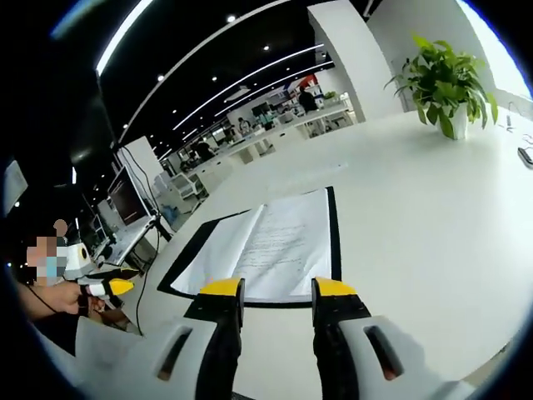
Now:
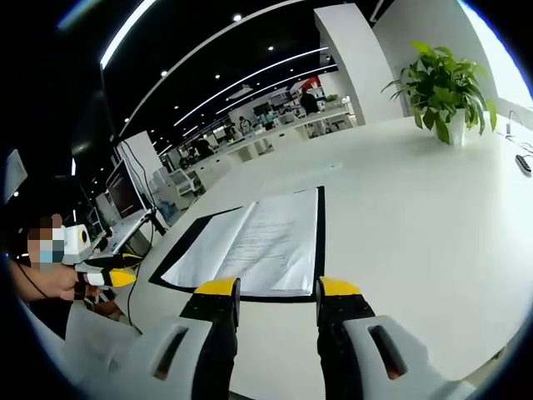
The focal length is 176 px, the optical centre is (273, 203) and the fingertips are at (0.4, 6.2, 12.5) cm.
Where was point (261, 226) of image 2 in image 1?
[272, 230]
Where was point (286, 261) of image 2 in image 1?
[303, 266]
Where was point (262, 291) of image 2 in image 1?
[279, 297]
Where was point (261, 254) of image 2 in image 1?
[275, 259]
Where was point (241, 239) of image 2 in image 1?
[252, 244]
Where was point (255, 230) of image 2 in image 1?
[265, 234]
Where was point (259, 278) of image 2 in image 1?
[275, 284]
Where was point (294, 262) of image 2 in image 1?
[310, 267]
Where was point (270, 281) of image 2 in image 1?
[287, 287]
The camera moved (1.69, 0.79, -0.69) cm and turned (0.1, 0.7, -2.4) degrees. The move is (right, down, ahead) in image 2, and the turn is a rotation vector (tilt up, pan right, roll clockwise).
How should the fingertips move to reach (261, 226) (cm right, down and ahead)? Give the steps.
Same point in image 1: (272, 230)
Lens distortion: small
With the camera's turn undone = (272, 230) rotated by (-0.1, -0.7, 2.4) degrees = (269, 230)
Shift in x = 269 - 261 = 8 px, too small to triangulate
Depth ≈ 38.9 cm
Right of the camera = (x - centre x) · depth / focal length = (261 - 273) · 38.9 / 176 = -2.7 cm
Down from the camera = (y - centre y) · depth / focal length = (226 - 203) · 38.9 / 176 = 5.1 cm
From the fingertips = (right, down, depth) - fingertips = (-2.7, 5.1, 38.9) - (0.4, 6.2, 12.5) = (-3.1, -1.1, 26.4) cm
Would closing now pinch that exact spot? no
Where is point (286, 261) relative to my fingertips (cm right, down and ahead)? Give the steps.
Same point in image 1: (303, 266)
Lens distortion: small
With the camera's turn undone = (303, 266) rotated by (-0.1, -0.7, 2.4) degrees = (298, 267)
Shift in x = 298 - 286 = 12 px
Pixels from centre = 298 - 273 = 25 px
Depth = (focal length · move right - pixels from centre · move ahead) / shift = (176 · 1.69 - 25 · (-0.69)) / 12 = (297.44 - (-17.25)) / 12 = 314.69 / 12 = 26.2 cm
Right of the camera ≈ 2.0 cm
Down from the camera ≈ 8.9 cm
From the fingertips = (right, down, depth) - fingertips = (2.0, 8.9, 26.2) - (0.4, 6.2, 12.5) = (1.6, 2.7, 13.7) cm
Would closing now pinch that exact spot? no
